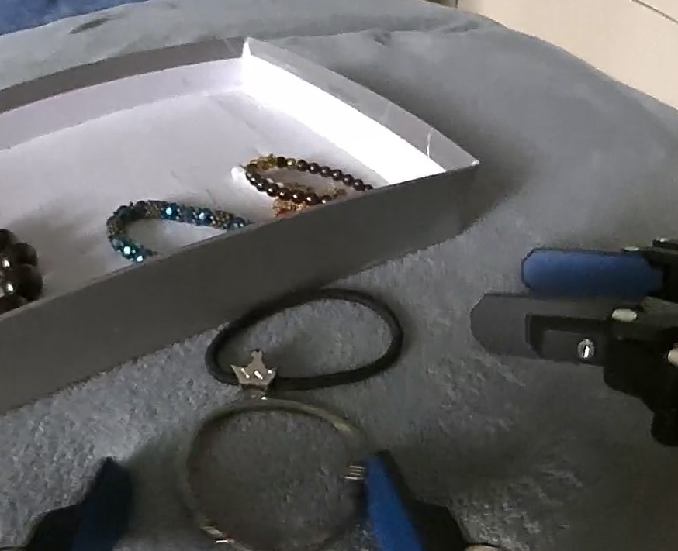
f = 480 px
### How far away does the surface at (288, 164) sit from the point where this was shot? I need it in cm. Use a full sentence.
The estimated depth of the surface at (288, 164) from the camera is 21.5 centimetres.

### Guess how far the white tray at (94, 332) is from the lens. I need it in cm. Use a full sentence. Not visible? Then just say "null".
In this image, the depth of the white tray at (94, 332) is roughly 11.3 centimetres.

